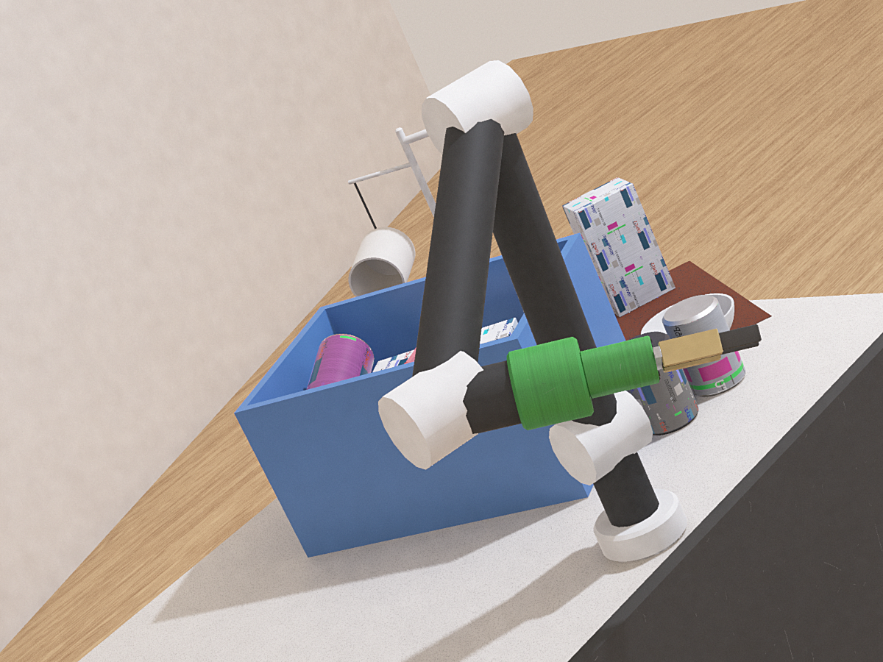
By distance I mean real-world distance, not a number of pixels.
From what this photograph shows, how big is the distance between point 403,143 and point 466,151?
2.799 ft

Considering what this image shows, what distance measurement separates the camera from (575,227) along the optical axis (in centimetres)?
263.6

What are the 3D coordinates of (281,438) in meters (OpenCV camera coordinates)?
(-0.199, 0.134, 2.270)

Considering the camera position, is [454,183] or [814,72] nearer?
[454,183]

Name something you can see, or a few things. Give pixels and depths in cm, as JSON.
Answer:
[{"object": "box", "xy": [620, 245], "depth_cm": 262.3}, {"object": "mug", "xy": [381, 261], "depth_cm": 270.7}]

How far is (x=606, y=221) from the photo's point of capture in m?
2.609

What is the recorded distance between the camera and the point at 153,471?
217.65 inches

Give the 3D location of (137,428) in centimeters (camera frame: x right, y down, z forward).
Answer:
(-91.9, 29.5, 550.6)

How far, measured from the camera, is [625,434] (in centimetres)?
194.8

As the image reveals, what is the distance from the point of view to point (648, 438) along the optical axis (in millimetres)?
1972

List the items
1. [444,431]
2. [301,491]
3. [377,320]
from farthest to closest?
1. [377,320]
2. [301,491]
3. [444,431]

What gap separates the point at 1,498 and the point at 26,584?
245 millimetres

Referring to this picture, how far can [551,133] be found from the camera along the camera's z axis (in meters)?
7.257

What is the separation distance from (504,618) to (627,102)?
5.393m

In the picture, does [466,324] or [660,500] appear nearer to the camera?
[466,324]

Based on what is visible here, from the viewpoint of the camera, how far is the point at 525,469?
217.9 centimetres

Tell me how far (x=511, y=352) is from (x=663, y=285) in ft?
3.474

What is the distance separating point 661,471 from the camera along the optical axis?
2.151 meters
